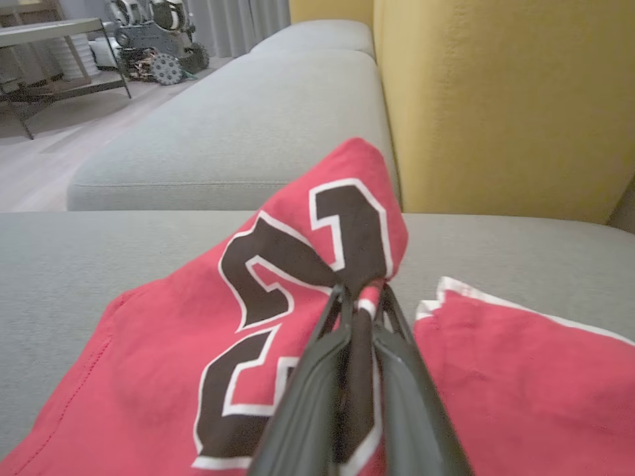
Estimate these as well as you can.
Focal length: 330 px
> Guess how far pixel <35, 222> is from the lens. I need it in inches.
Approximately 15.8 in.
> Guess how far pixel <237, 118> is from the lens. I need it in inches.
Approximately 26.3 in.
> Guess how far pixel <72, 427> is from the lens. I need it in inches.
Approximately 6.4 in.
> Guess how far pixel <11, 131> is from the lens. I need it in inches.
Approximately 77.3 in.
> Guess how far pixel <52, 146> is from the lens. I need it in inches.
Approximately 67.4 in.
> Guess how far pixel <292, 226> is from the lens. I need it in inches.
Approximately 4.9 in.
